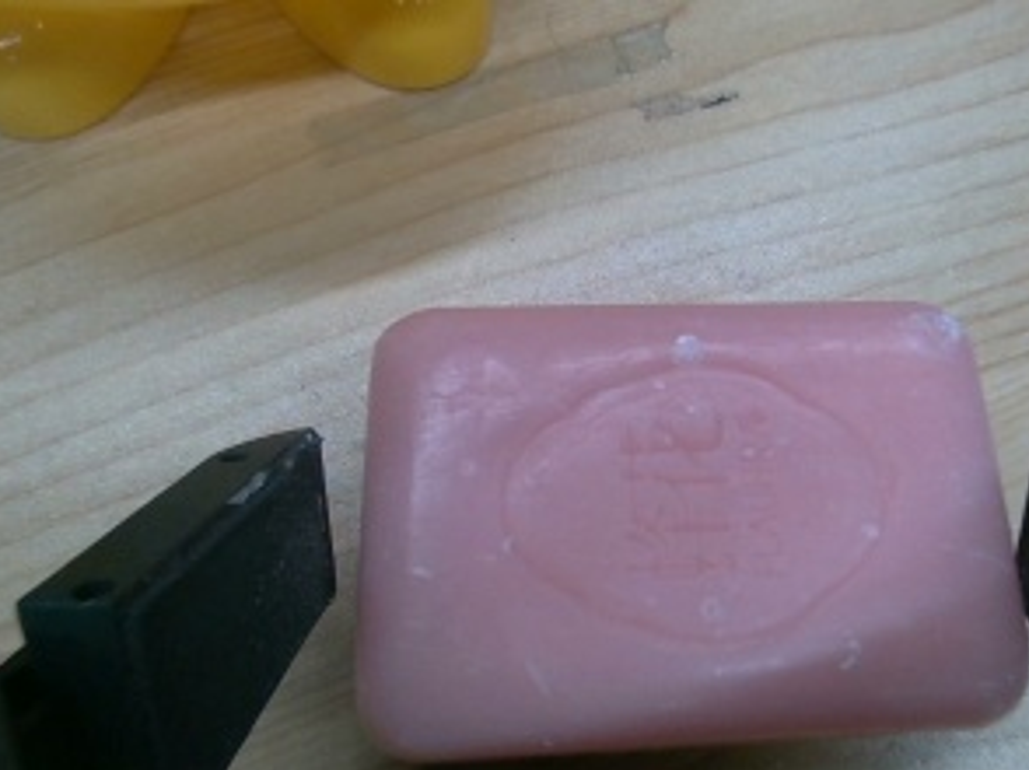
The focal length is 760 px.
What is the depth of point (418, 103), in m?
0.131
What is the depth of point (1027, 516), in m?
0.087
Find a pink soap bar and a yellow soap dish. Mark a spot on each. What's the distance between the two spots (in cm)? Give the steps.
Pink soap bar: pixel (691, 537), depth ≈ 8.5 cm
Yellow soap dish: pixel (47, 61), depth ≈ 11.5 cm
Offset across the image ≈ 11.6 cm
Depth offset = 11.5 - 8.5 = 3.0 cm
Distance = √(offset across the image² + depth offset²) = √(11.6² + 3.0²) = 12.0 cm
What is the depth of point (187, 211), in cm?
12.3
